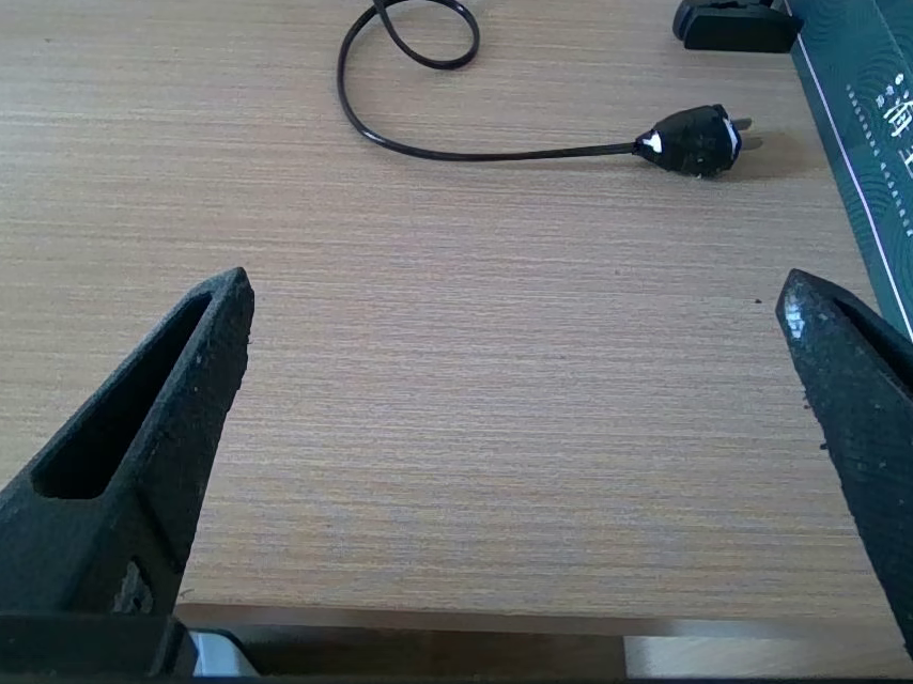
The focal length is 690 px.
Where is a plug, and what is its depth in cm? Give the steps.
Location: (695, 142)
Edge pixels: (680, 111), (712, 175)
Span in the image = √((712 - 680)² + (175 - 111)²) = 72 px
Physical span ≈ 3.6 cm
Depth = focal length × physical span / span in the image = 690 × 3.6 / 72 = 34.5 cm
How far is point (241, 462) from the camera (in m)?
0.27
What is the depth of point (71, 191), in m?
0.33
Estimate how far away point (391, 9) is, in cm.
41.0
